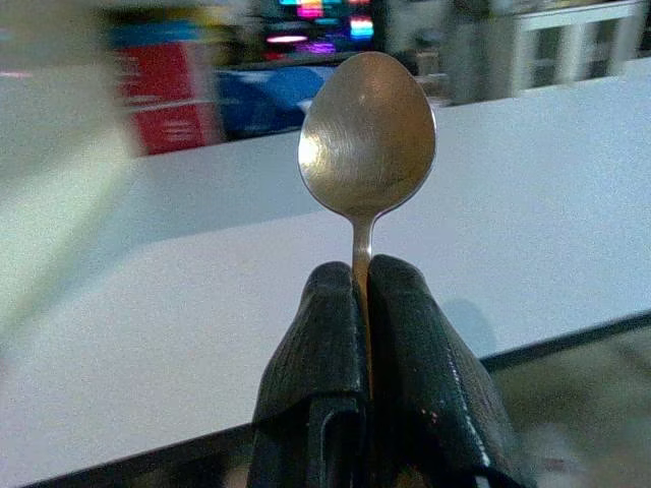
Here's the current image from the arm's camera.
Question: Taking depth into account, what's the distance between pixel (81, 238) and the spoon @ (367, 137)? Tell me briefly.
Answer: Straight line: 39.7 cm.

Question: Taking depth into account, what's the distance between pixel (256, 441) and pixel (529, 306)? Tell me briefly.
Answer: Straight line: 25.3 cm.

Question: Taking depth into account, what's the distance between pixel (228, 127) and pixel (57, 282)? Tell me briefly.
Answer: Straight line: 59.4 cm.

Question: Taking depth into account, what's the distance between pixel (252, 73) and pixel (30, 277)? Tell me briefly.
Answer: Straight line: 66.1 cm.

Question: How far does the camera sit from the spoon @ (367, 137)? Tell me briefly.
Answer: Approximately 12.4 cm.

